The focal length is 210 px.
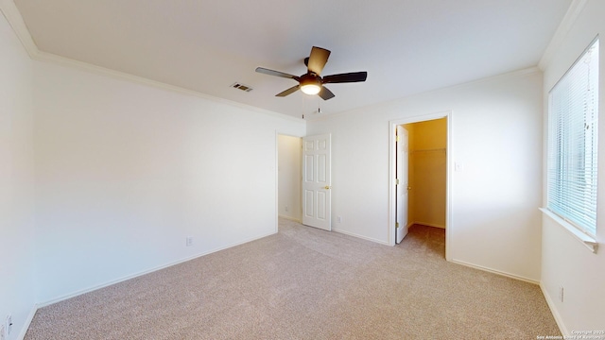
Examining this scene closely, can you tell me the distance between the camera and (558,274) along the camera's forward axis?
1.81 m

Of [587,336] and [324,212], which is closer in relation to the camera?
[587,336]

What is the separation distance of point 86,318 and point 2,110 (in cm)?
176

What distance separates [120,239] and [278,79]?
2.60 m

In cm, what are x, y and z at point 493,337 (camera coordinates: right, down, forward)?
(145, 127, 159)

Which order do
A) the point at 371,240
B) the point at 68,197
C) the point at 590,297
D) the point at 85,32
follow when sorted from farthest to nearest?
the point at 371,240
the point at 68,197
the point at 85,32
the point at 590,297

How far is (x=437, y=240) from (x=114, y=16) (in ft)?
16.0

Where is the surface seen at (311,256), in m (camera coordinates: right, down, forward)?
(0.13, 1.25, 3.05)

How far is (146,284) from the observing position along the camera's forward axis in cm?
234

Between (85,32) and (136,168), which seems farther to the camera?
(136,168)

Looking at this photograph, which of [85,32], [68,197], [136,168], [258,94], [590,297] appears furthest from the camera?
[258,94]

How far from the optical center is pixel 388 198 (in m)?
3.44

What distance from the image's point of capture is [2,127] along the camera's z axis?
1.41m

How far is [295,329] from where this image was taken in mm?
1697

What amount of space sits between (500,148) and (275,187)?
335 cm

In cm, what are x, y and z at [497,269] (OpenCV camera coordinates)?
(236, 121, 254)

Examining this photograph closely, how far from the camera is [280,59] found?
206 centimetres

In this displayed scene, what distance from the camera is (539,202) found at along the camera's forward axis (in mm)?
2307

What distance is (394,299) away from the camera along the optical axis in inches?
80.9

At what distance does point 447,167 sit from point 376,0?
93.9 inches

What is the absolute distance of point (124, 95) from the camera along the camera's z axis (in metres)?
2.42

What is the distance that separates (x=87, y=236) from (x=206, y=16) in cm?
248

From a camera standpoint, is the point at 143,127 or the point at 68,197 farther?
the point at 143,127
